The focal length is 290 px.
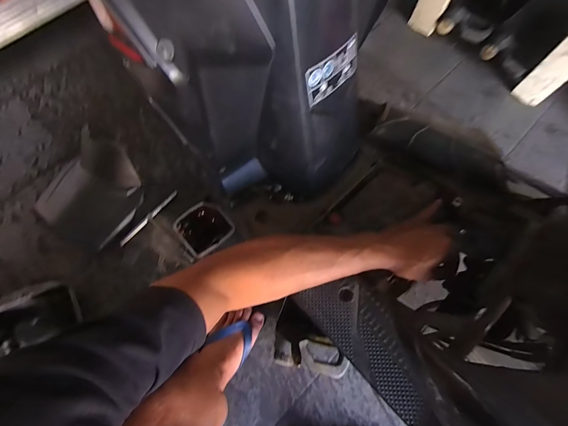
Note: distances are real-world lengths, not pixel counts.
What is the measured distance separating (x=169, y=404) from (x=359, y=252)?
0.884 ft

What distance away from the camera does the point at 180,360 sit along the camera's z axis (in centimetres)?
27.6

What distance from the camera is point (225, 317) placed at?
0.675 m

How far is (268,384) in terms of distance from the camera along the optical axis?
2.168ft

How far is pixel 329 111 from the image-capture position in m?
0.389

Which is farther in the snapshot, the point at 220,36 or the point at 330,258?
the point at 330,258

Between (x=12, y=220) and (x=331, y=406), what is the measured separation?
0.929 m

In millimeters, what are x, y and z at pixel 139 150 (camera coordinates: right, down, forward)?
(-420, -183, 852)

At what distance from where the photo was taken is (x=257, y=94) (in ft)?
1.131

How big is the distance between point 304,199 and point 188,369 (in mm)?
302

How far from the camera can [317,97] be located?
0.350 m

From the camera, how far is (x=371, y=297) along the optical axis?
41.8 centimetres

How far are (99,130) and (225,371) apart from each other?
2.487ft

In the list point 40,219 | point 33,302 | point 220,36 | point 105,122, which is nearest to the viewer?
point 220,36

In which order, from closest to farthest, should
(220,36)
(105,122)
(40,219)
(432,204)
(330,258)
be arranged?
(220,36) < (330,258) < (432,204) < (40,219) < (105,122)

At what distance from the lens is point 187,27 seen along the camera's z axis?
213 millimetres

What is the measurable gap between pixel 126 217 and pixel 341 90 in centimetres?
64.1

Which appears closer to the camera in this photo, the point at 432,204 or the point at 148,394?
the point at 148,394

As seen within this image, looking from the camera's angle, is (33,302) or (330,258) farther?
(33,302)

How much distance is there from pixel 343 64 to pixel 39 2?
1.088 m

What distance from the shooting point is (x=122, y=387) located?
8.74 inches

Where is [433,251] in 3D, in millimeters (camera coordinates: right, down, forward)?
(209, 53, 408)

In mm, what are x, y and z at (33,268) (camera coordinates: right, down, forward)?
(-632, 141, 738)
